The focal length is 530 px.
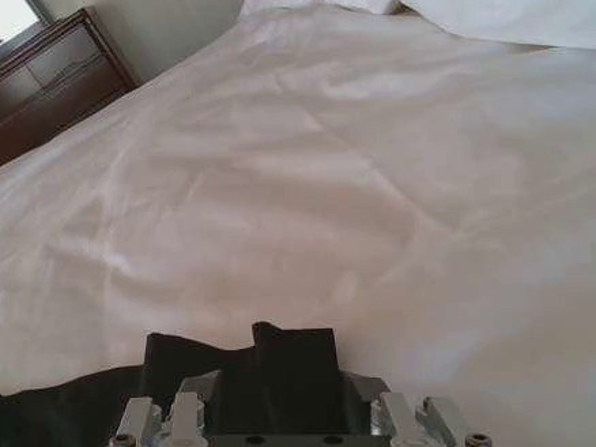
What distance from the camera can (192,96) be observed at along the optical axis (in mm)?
800

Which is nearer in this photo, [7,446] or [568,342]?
[568,342]

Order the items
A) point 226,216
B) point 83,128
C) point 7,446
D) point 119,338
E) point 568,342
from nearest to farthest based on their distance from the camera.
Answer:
point 568,342
point 7,446
point 119,338
point 226,216
point 83,128

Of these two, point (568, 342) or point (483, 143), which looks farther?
point (483, 143)

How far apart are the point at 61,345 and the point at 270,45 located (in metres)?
0.599

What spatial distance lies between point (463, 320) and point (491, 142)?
0.524 feet

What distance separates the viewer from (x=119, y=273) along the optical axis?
47.6 cm

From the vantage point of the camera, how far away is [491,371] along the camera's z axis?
0.203 m

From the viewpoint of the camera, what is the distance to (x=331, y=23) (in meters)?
0.772

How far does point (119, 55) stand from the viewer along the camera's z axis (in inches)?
109.64

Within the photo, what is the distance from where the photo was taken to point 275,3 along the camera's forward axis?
3.912ft

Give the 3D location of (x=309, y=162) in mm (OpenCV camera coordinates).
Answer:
(9, -51, 466)

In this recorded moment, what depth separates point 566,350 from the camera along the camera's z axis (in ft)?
0.640

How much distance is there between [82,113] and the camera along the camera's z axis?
2.769 m

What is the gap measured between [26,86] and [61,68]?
20.2 cm

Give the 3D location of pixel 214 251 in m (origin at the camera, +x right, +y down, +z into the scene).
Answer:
(-0.068, 0.023, 0.428)

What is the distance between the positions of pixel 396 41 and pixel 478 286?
416 millimetres

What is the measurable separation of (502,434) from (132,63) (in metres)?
3.354

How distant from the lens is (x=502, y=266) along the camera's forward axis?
0.247 m

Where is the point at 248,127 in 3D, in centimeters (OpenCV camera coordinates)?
(-5.6, -10.6, 60.2)

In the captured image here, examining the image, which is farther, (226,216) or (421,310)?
(226,216)

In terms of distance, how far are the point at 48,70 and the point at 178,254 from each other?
2.621 meters

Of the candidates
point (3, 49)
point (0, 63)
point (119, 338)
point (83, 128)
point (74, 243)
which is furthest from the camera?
point (3, 49)
